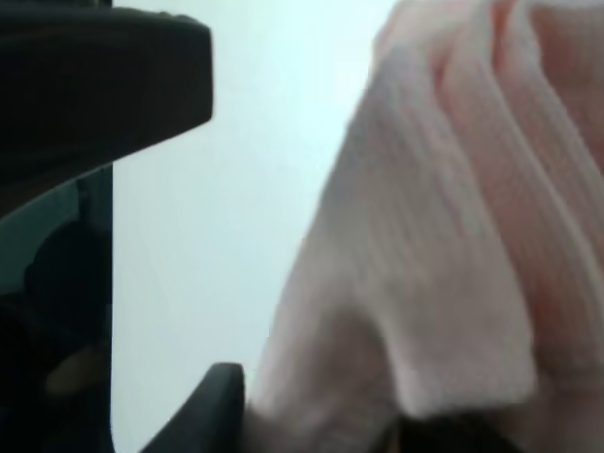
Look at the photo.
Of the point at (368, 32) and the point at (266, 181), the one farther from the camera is the point at (266, 181).
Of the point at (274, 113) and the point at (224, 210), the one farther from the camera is the point at (224, 210).
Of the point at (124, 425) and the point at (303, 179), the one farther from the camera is the point at (124, 425).
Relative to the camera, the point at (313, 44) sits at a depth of 9 inches.
